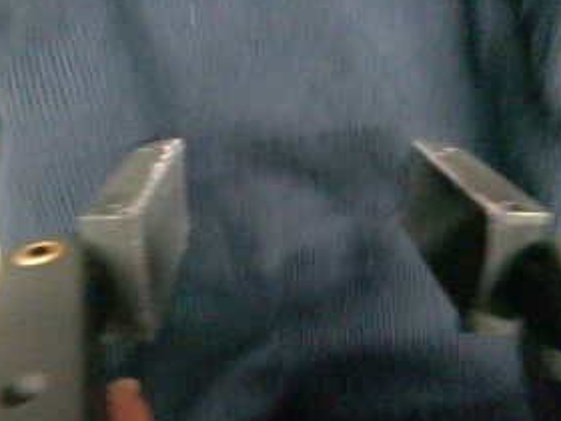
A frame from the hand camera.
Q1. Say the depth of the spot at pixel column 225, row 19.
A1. 13.0 cm.

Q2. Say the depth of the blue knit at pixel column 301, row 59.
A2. 13.5 cm.

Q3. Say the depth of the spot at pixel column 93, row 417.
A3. 5.2 cm.

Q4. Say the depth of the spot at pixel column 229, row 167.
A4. 13.6 cm.

